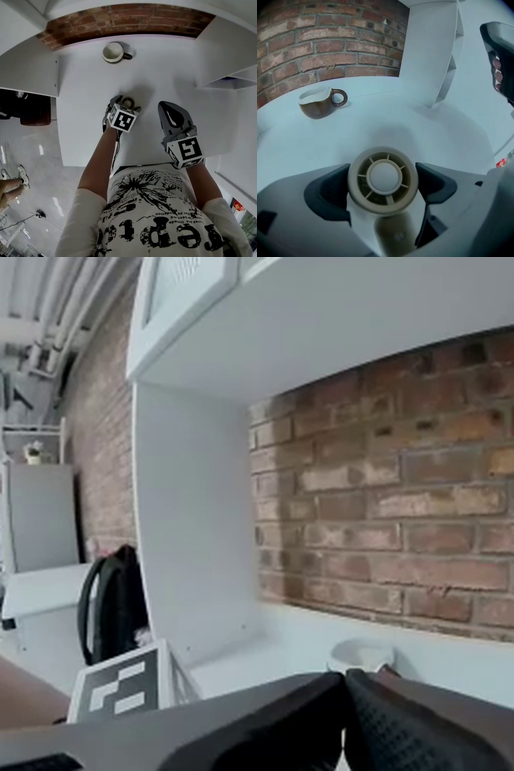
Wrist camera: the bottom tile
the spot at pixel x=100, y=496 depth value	197.4 cm
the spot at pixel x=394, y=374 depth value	47.1 cm
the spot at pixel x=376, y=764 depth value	7.4 cm
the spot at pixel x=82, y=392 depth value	242.9 cm
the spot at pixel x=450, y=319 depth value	29.0 cm
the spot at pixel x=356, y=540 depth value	55.5 cm
